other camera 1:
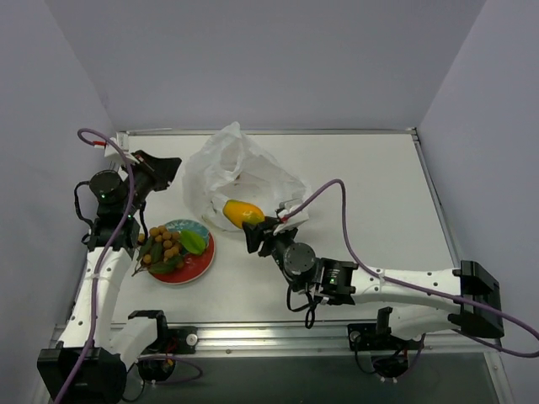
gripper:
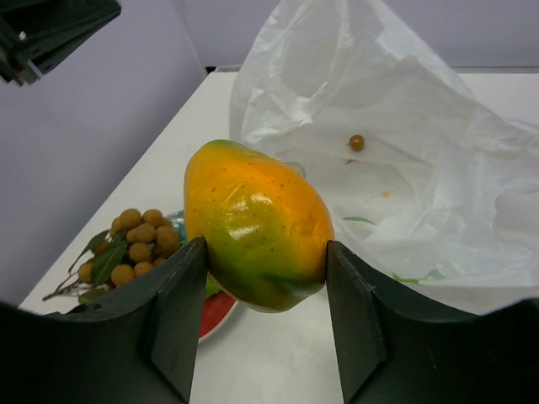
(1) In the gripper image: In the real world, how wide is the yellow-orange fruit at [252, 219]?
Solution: approx. 53 mm
